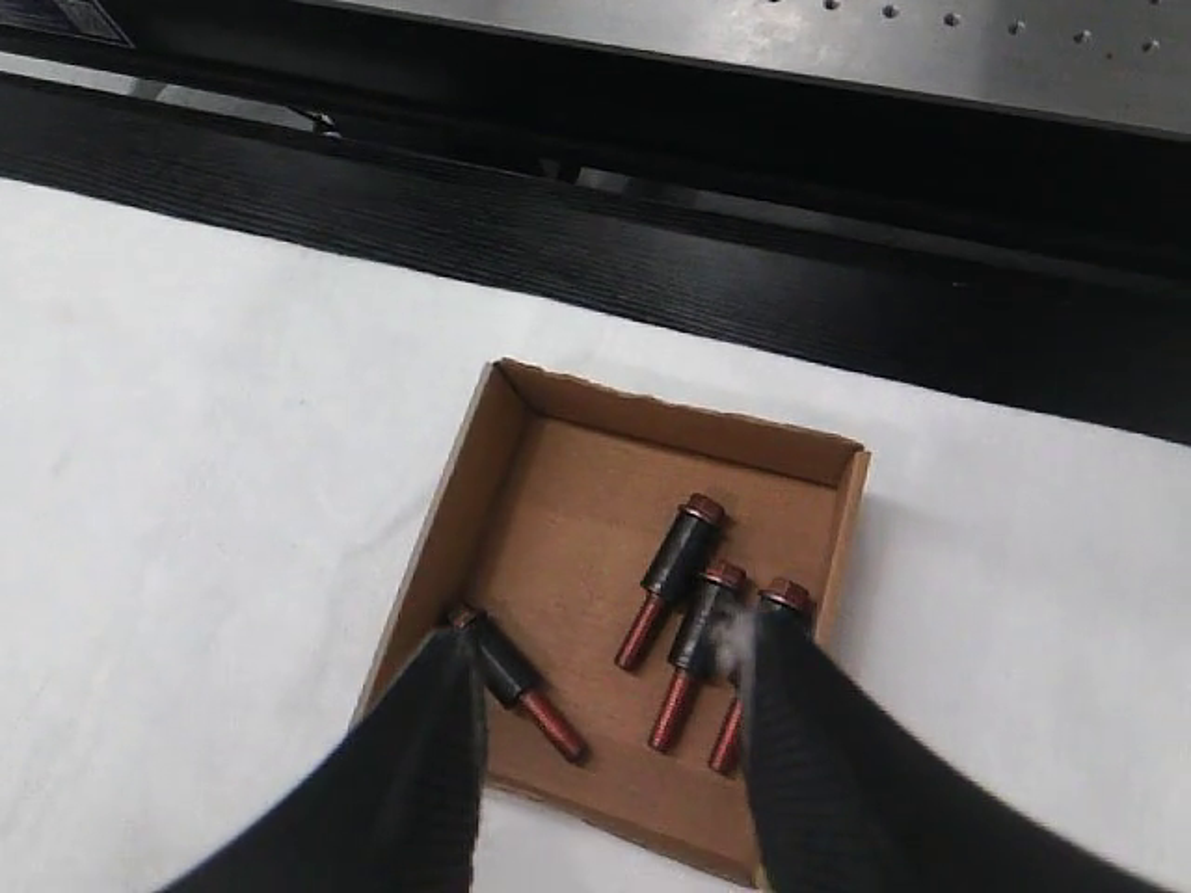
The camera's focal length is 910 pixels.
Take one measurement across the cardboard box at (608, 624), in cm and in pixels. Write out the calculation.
Physical span ≈ 15.6 cm
Edges: (552, 803), (677, 406)
Apparent span = sqrt((677 - 552)^2 + (803 - 406)^2) = 416 px
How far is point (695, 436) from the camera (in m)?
0.37
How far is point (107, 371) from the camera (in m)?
0.44
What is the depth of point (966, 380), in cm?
37.5
